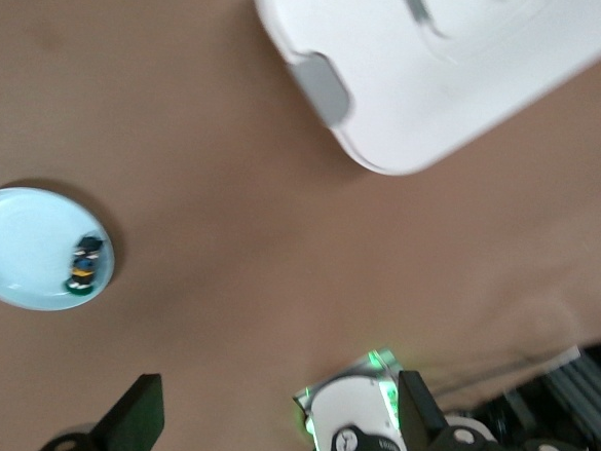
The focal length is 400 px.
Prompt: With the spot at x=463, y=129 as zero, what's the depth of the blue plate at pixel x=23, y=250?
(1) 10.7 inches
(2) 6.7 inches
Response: (2) 6.7 inches

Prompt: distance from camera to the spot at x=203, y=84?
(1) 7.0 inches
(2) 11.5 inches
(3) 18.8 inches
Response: (3) 18.8 inches

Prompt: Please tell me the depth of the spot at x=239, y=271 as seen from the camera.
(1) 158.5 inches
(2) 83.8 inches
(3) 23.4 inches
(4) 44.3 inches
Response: (3) 23.4 inches

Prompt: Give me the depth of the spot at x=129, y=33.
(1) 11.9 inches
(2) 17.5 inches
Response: (2) 17.5 inches

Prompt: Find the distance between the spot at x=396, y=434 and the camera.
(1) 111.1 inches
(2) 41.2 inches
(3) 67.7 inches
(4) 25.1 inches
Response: (4) 25.1 inches

